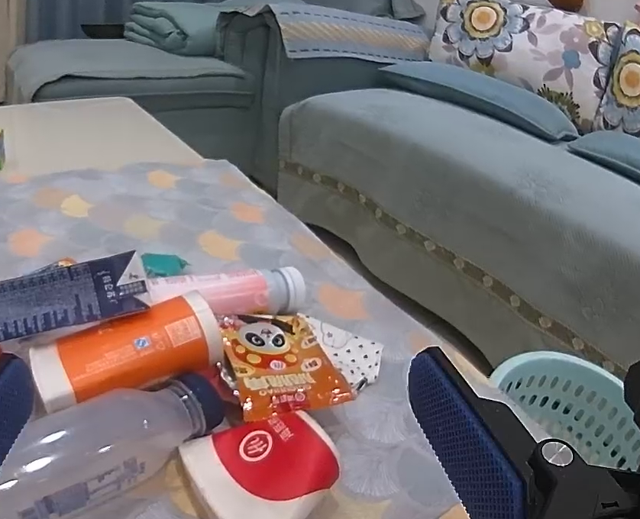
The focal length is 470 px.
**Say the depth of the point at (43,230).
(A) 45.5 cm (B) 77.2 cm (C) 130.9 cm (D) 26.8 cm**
(A)

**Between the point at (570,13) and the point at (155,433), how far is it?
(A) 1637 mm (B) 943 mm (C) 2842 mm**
(A)

